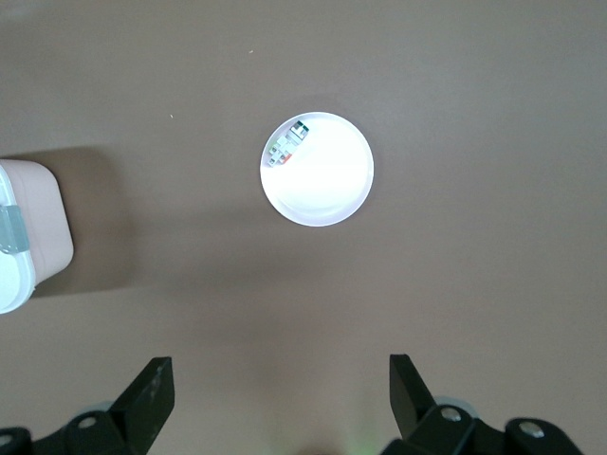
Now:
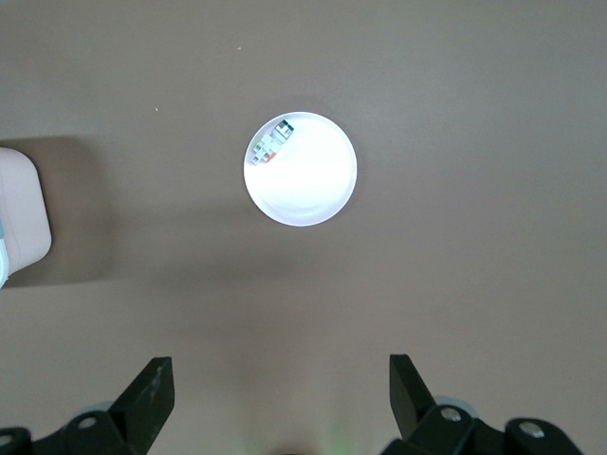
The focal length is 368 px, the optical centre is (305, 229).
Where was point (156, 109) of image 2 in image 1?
[171, 116]
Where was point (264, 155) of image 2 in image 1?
[280, 157]
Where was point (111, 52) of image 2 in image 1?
[125, 62]
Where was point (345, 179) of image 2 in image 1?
[362, 178]
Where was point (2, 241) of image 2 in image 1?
[28, 252]
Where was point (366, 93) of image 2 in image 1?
[380, 90]
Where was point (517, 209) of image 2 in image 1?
[537, 200]
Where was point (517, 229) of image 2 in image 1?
[538, 221]
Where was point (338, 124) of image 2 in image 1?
[352, 123]
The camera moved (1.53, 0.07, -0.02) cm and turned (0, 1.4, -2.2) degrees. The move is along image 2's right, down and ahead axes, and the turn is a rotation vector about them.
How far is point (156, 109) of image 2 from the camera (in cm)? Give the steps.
In image 1: (171, 116)
Lens distortion: small
Corrected for the turn = (171, 116) rotated by (0, -1.4, 2.2) degrees = (165, 110)
Disparity in x = 165 - 156 = 9 px, too small to triangulate
Depth by eye ≈ 59.9 cm
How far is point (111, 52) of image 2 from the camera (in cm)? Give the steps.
In image 1: (125, 62)
Lens distortion: small
Corrected for the turn = (125, 62) rotated by (0, -1.4, 2.2) degrees = (120, 53)
Disparity in x = 120 - 111 = 9 px, too small to triangulate
Depth by eye ≈ 58.3 cm
